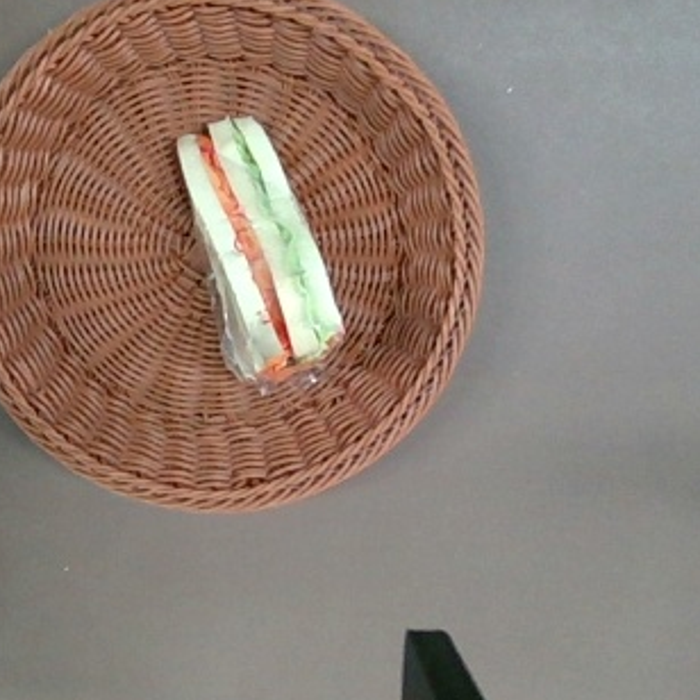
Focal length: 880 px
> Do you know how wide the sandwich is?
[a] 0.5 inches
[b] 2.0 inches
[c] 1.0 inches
b
